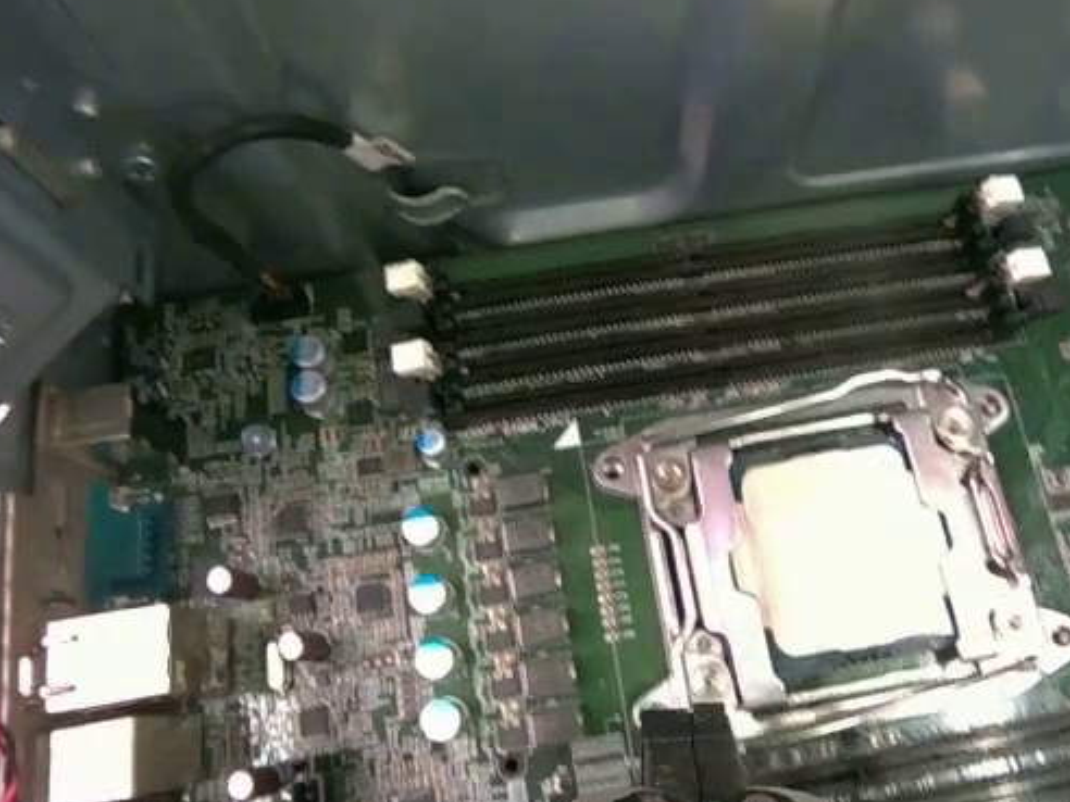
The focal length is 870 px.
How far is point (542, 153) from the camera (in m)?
0.195
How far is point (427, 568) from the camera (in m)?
0.196
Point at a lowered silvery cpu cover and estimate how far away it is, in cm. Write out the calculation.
Pixel: (831, 540)
Edges: (657, 594), (1012, 520)
Span in pixels = √((1012 - 657)² + (594 - 520)²) = 363 px
Actual span ≈ 8.4 cm
Distance = focal length · actual span / span in pixels = 870 · 8.4 / 363 = 20.1 cm
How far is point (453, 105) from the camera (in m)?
0.175
